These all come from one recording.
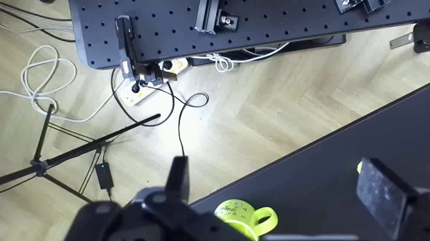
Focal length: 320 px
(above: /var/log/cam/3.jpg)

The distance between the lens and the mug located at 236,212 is 0.51 m.
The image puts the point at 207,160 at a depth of 1.37 m.
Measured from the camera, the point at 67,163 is 1.46 m away.
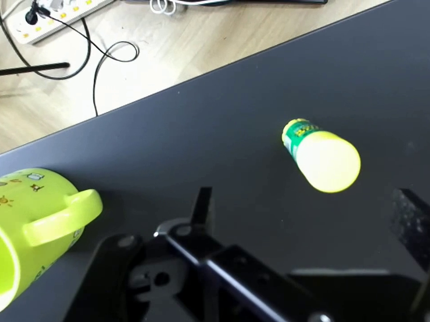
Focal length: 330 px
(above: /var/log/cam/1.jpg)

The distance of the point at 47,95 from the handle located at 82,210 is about 0.98 m.
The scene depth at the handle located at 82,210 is 0.25 m.
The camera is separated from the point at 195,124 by 0.29 m.
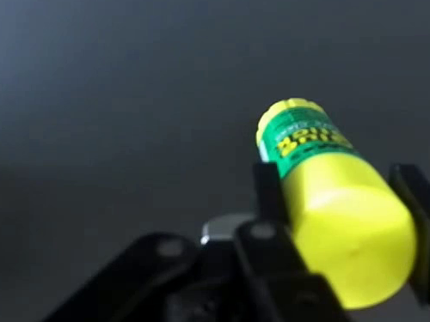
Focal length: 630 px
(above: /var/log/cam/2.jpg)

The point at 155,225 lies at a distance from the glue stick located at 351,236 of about 0.19 m.
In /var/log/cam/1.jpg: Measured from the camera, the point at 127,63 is 1.04 m away.
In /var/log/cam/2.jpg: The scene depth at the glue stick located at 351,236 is 0.14 m.
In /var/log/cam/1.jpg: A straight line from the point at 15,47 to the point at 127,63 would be 0.35 m long.
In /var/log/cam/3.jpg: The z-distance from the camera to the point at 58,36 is 1.40 m.
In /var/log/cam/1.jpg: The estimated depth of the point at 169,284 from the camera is 0.12 m.
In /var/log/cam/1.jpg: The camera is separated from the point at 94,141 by 0.30 m.
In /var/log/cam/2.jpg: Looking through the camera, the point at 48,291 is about 0.33 m away.
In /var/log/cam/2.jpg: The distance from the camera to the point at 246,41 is 0.29 m.
